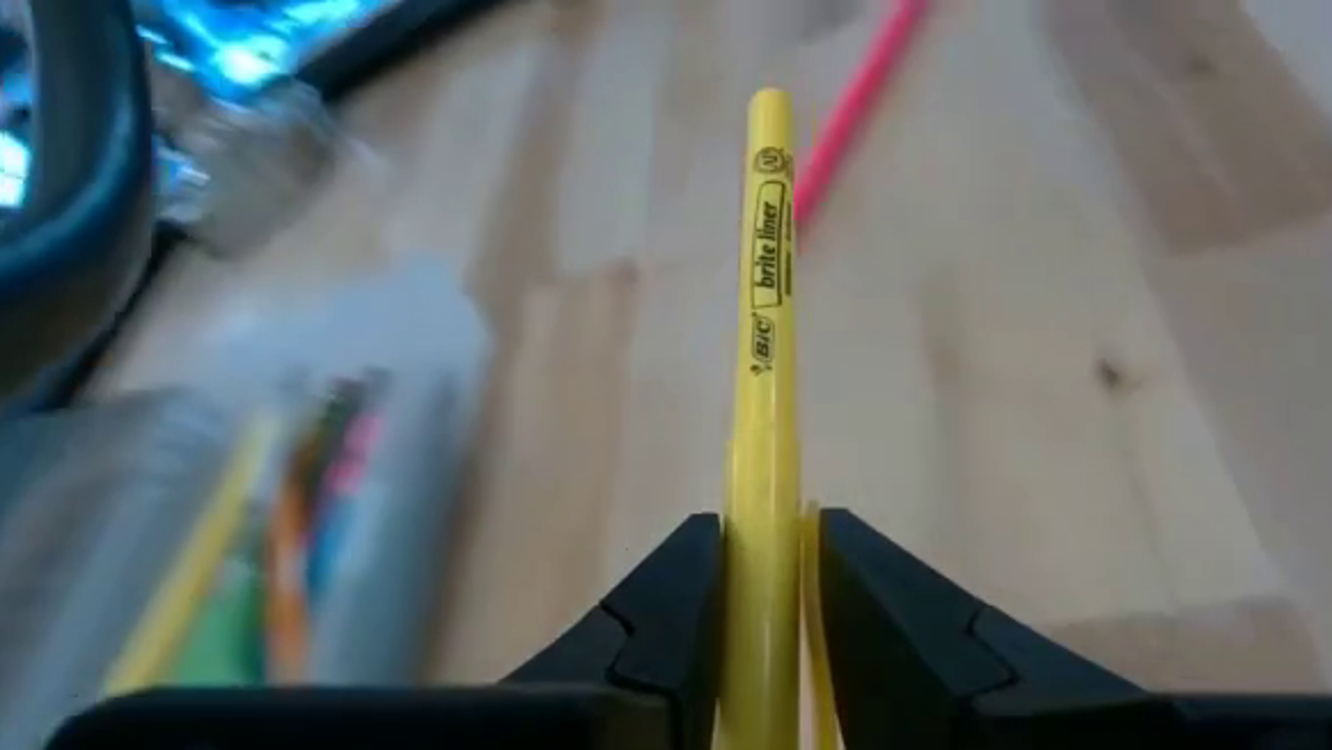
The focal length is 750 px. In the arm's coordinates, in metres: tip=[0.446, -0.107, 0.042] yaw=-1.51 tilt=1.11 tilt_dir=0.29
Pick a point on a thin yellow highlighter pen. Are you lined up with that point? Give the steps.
Thin yellow highlighter pen: at (759, 528)
Going straight down, the gripper lands at: (775, 549)
Offset right in the picture ~ -0.001 m
Offset up in the picture ~ 0.001 m
Picture right, in the arm's axes = (cos(yaw), sin(yaw)) = (cos(-1.51), sin(-1.51)) = (0.061, -0.998)
Picture up, in the arm's axes = (-sin(yaw), cos(yaw)) = (0.998, 0.061)
Move = offset right * picture right + offset up * picture up = -0.001 * (0.061, -0.998) + 0.001 * (0.998, 0.061) = (0.001, 0.001) m
Goal = tip + move = (0.446, -0.107) + (0.001, 0.001) = (0.447, -0.106) m
Distance to move = sqrt(0.001**2 + 0.001**2) = 0.001 m
Lined up (within 0.02 m)? 0.001 < 0.02, so yes
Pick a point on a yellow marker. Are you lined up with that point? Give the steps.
Yellow marker: at (159, 634)
Going straight down, the gripper lands at: (775, 549)
Offset right in the picture ~ -0.211 m
Offset up in the picture ~ 0.040 m (as if seen from straight overhead; perspective puts the point's pixel below the landing spot)
Picture right, in the arm's axes = (cos(yaw), sin(yaw)) = (cos(-1.51), sin(-1.51)) = (0.061, -0.998)
Picture up, in the arm's axes = (-sin(yaw), cos(yaw)) = (0.998, 0.061)
Move = offset right * picture right + offset up * picture up = -0.211 * (0.061, -0.998) + 0.040 * (0.998, 0.061) = (0.027, 0.213) m
Goal = tip + move = (0.446, -0.107) + (0.027, 0.213) = (0.473, 0.106) m
Distance to move = sqrt(0.027**2 + 0.213**2) = 0.215 m
Lined up (within 0.02 m)? 0.215 >= 0.02, so no
